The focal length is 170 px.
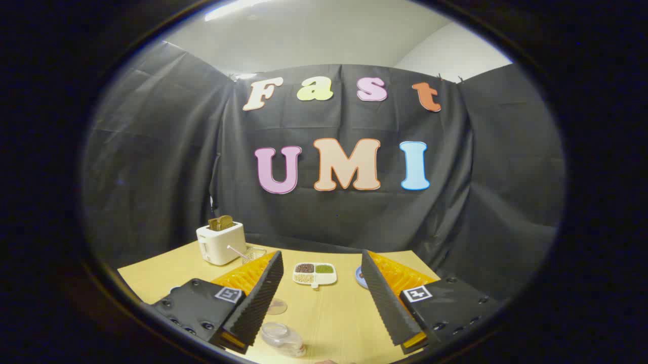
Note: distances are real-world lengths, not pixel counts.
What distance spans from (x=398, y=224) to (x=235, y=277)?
0.82 m

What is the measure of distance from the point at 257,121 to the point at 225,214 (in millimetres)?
781

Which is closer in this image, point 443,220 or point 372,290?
point 372,290

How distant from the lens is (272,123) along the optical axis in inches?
37.28

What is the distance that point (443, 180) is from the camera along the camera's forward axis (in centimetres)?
70.7

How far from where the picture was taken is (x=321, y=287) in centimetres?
45.2

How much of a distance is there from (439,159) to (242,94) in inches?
58.93

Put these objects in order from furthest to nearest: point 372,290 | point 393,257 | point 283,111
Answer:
point 283,111, point 393,257, point 372,290

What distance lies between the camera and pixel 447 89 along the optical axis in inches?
26.98

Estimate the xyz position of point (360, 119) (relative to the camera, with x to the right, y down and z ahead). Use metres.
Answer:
(0.182, -0.444, 0.842)

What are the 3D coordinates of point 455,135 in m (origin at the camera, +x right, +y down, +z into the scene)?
(0.724, -0.347, 0.690)

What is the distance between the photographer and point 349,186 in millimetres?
839

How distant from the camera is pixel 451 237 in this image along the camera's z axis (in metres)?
0.69

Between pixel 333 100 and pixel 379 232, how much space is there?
35.66 inches

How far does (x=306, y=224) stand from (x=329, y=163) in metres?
0.40

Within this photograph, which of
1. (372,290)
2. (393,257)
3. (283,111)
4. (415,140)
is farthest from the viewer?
(283,111)

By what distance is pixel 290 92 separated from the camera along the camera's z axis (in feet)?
3.07

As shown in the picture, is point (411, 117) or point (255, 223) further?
point (255, 223)

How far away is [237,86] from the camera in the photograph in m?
1.02

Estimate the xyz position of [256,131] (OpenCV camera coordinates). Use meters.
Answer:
(-0.478, -0.437, 0.975)

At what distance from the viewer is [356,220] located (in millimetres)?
833

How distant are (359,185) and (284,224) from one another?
49.3cm

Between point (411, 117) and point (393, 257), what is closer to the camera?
point (393, 257)
